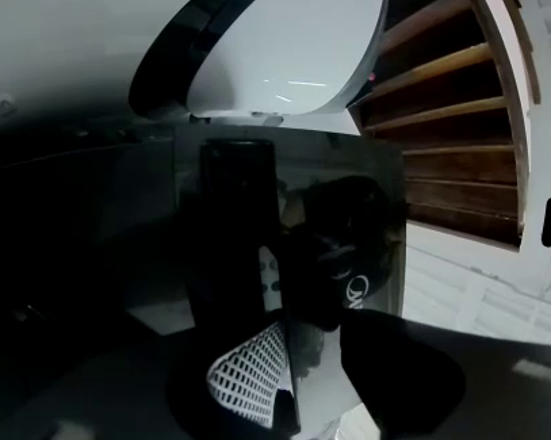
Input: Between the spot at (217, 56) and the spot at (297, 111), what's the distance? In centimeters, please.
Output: 24.5 centimeters
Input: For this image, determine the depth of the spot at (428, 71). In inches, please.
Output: 31.2 inches
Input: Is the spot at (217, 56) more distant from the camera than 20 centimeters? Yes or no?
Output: yes
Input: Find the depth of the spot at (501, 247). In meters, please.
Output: 0.891 meters
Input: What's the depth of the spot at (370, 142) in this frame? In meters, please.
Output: 0.106 meters
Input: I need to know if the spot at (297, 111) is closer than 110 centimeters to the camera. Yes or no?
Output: yes
